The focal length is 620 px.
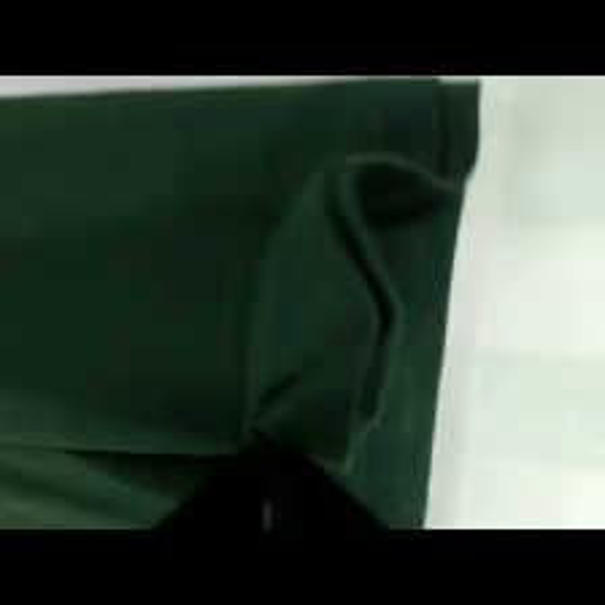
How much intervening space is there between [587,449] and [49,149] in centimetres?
20.4

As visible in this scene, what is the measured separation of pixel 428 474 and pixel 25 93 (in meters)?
0.194

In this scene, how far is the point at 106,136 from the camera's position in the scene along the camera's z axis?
0.206 meters

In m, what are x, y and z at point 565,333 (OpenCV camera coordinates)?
(0.089, -0.001, 0.182)

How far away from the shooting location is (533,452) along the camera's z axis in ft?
0.675

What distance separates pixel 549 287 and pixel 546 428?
0.159 feet

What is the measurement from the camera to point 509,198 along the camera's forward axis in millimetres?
172

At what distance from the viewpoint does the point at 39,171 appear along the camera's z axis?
0.710 ft

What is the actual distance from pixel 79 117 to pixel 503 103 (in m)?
0.133

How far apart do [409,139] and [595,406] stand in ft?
0.327

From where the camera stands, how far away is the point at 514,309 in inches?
7.28

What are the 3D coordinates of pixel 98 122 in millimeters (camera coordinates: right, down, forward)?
(-55, -71, 206)

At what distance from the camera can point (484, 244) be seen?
0.592 ft

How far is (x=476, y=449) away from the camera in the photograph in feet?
0.700

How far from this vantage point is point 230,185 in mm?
200

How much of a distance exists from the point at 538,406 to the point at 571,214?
62mm

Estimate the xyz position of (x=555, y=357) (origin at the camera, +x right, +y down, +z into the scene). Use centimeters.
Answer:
(8.9, 0.7, 18.8)

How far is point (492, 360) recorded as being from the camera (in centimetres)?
19.7
